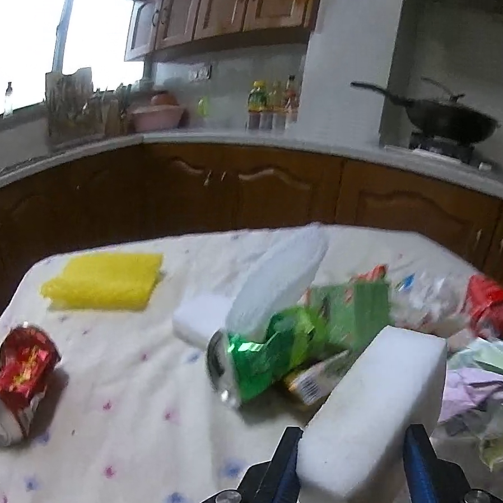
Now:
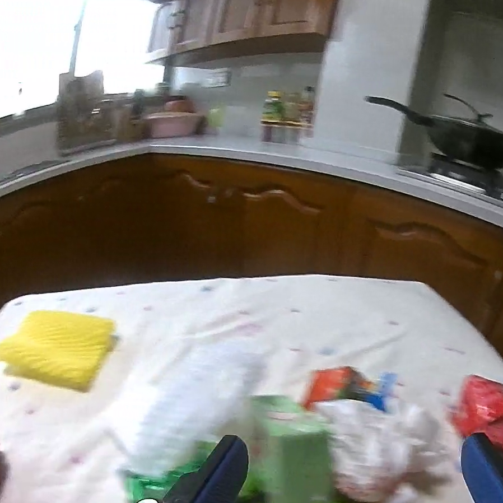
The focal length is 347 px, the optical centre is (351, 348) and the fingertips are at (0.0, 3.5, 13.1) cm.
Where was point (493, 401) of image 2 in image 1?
[492, 291]
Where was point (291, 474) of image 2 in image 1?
[360, 318]
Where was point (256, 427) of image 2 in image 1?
[323, 297]
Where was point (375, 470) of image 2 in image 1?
[417, 319]
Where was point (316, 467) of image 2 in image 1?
[380, 311]
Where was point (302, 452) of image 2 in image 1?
[370, 298]
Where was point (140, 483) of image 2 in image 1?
[235, 340]
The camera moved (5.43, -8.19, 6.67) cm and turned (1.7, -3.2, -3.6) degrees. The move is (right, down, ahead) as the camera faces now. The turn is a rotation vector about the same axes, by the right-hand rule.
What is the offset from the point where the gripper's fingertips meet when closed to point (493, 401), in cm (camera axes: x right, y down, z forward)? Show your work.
In image 1: (492, 291)
Lens distortion: too large to triangulate
Depth ≈ 26.0 cm
Right of the camera ≈ 11.4 cm
Down from the camera ≈ 4.3 cm
Offset = (right, down, depth) - fingertips = (11.4, 4.3, 26.0) - (0.0, 3.5, 13.1) = (11.4, 0.8, 12.9) cm
Is that point where the fingertips would close? no
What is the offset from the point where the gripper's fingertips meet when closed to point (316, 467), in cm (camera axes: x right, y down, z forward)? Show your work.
In image 1: (380, 311)
Lens distortion: small
Corrected for the turn = (380, 311) rotated by (-1.7, 3.2, 3.6) degrees = (401, 324)
Disparity in y = 324 - 467 = -143 px
Pixels from centre = 324 - 348 = -24 px
Depth = (focal length · move down - pixels from centre · move ahead) / disparity = (347 · (-8.19) - (-24) · 6.67) / (-143) = (-2841.93 - (-160.08)) / (-143) = -2681.85 / (-143) = 18.8 cm
Right of the camera ≈ -2.0 cm
Down from the camera ≈ 6.7 cm
Offset = (right, down, depth) - fingertips = (-2.0, 6.7, 18.8) - (0.0, 3.5, 13.1) = (-2.0, 3.2, 5.7) cm
Is that point where the fingertips would close? no
